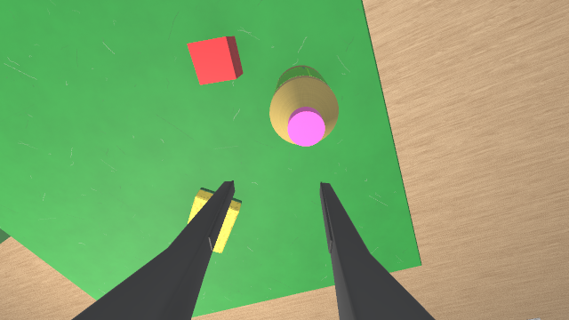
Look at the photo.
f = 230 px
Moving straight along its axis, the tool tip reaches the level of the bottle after 10.6 cm.
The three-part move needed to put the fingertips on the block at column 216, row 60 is 7.7 cm left, 3.8 cm up and 17.9 cm forward.
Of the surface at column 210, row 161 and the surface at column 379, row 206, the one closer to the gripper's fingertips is the surface at column 210, row 161.
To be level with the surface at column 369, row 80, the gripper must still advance 22.3 cm.
